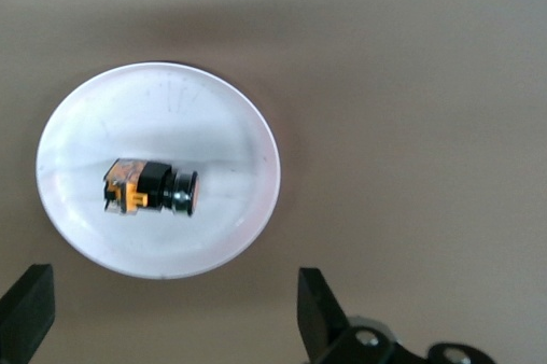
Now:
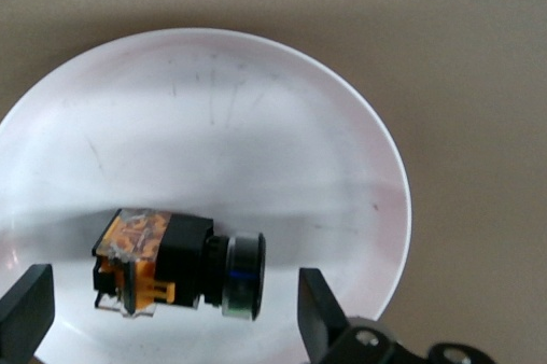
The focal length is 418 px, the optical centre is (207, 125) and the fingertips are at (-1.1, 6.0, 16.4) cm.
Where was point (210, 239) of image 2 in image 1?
[166, 174]
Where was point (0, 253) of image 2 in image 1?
[52, 181]
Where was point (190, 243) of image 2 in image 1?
[155, 176]
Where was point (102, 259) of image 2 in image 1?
[109, 182]
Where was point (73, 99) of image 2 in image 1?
[92, 97]
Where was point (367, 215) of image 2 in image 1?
[260, 164]
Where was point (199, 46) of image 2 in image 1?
[161, 69]
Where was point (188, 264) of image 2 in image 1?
[154, 186]
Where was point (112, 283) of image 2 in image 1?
[114, 196]
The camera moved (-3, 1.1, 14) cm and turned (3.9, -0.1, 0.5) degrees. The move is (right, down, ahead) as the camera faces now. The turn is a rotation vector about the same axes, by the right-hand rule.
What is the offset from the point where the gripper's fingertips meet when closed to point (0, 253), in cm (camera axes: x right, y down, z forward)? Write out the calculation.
Same point in image 1: (52, 181)
Lens distortion: small
With the camera's turn undone = (52, 181) rotated by (-3.9, 0.1, -0.5) degrees = (52, 212)
Parallax in x = 52 - 0 = 52 px
Pixels from centre = 52 - 207 = -155 px
Depth = (focal length × move right - pixels from centre × move ahead) / parallax = (418 × (-3) - (-155) × 14) / 52 = (-1254 - (-2170)) / 52 = 916 / 52 = 17.6 cm
Right of the camera = (x - centre x) × depth / focal length = (0 - 207) × 17.6 / 418 = -8.7 cm
Down from the camera = (y - centre y) × depth / focal length = (253 - 125) × 17.6 / 418 = 5.4 cm
Offset = (right, down, depth) - fingertips = (-8.7, 5.4, 17.6) - (-1.1, 6.0, 16.4) = (-7.6, -0.6, 1.2) cm
Between the fingers? no
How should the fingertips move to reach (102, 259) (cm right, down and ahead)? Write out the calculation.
Same point in image 1: (109, 182)
Lens distortion: small
With the camera's turn undone = (109, 182) rotated by (-3.9, 0.1, -0.5) degrees = (109, 212)
Parallax in y = 212 - 259 = -47 px
Pixels from centre = 212 - 125 = 87 px
Depth = (focal length × move down - pixels from centre × move ahead) / parallax = (418 × 1.1 - 87 × 14) / (-47) = (459.8 - 1218) / (-47) = -758.2 / (-47) = 16.1 cm
Right of the camera = (x - centre x) × depth / focal length = (102 - 207) × 16.1 / 418 = -4.0 cm
Down from the camera = (y - centre y) × depth / focal length = (259 - 125) × 16.1 / 418 = 5.2 cm
Offset = (right, down, depth) - fingertips = (-4.0, 5.2, 16.1) - (-1.1, 6.0, 16.4) = (-2.9, -0.8, -0.3) cm
Between the fingers? maybe
